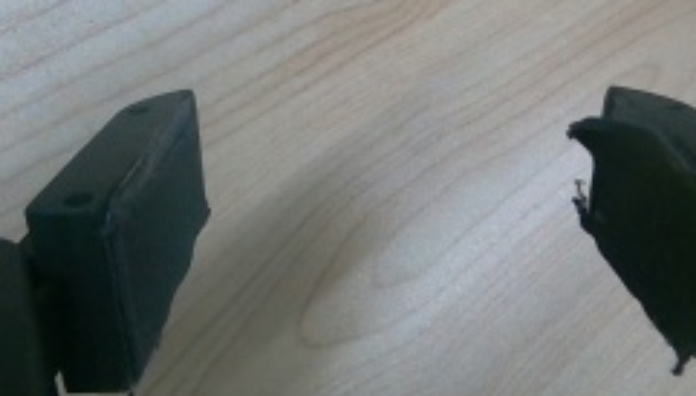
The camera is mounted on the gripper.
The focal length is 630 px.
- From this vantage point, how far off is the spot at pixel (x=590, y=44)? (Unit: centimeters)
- The spot at pixel (x=590, y=44) sits about 17.2 cm away.
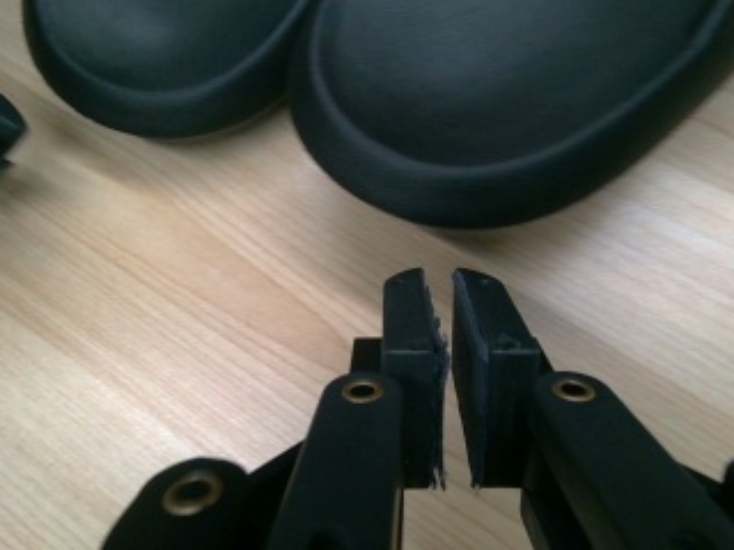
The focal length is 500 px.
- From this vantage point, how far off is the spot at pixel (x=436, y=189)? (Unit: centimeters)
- The spot at pixel (x=436, y=189) sits about 10.5 cm away.
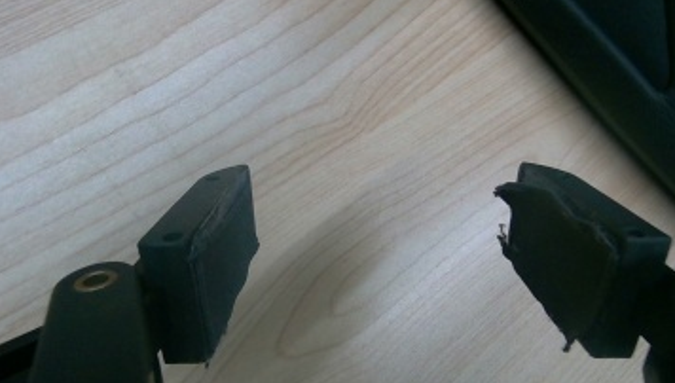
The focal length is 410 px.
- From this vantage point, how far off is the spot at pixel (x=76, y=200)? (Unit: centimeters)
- The spot at pixel (x=76, y=200) sits about 13.5 cm away.
